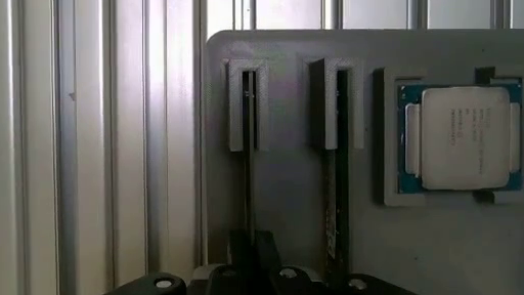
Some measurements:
Prompt: Can you confirm whether the square silver processor chip is narrower than 2.8 centimetres?
Response: no

Prompt: Tell me whether the square silver processor chip needs to go down or up in the image to reach the grey plastic holder plate at (467, 252).
Response: down

Prompt: To place the square silver processor chip at the horizontal centre of the image, should we move it left or right?
Response: left

